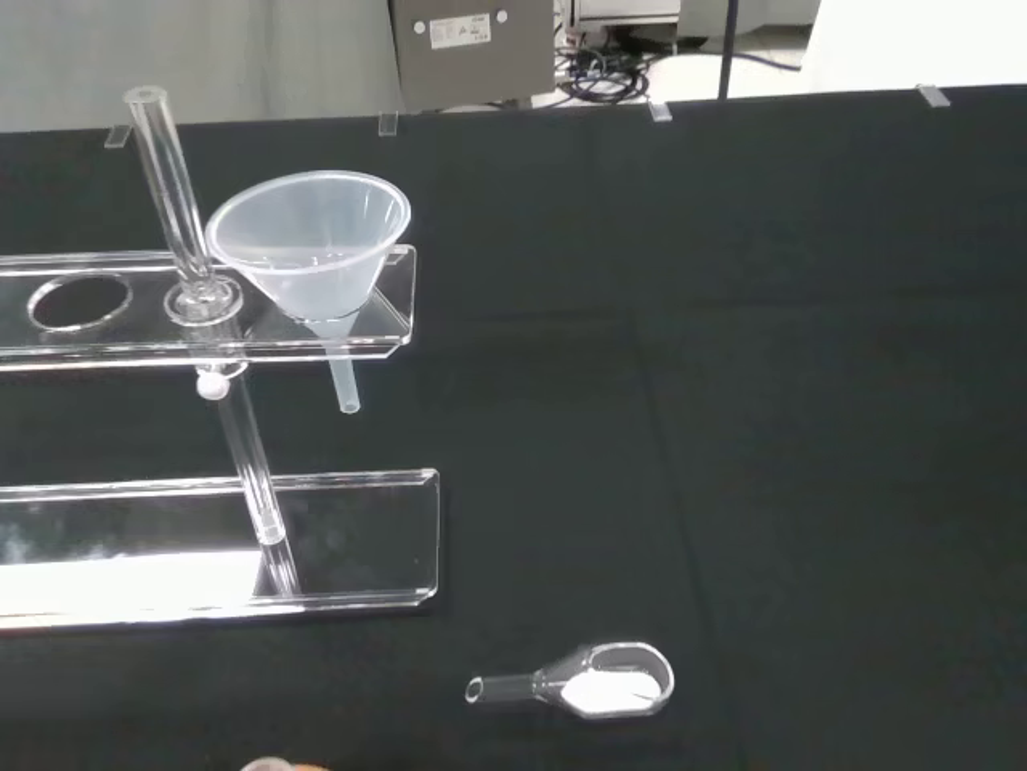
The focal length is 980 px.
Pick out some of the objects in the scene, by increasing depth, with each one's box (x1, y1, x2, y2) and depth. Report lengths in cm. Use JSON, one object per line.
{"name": "clear glass tube", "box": [124, 87, 237, 321], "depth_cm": 45.5}
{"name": "clear plastic funnel", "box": [207, 170, 411, 321], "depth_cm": 47.1}
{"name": "clear glass tube", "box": [218, 371, 286, 546], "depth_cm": 50.7}
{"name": "clear glass scoop", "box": [465, 642, 674, 720], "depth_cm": 51.0}
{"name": "clear acrylic rack", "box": [0, 87, 440, 630], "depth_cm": 58.6}
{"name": "gray metal box", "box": [392, 0, 554, 111], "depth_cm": 165.9}
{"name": "black cable", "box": [557, 47, 658, 104], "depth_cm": 212.5}

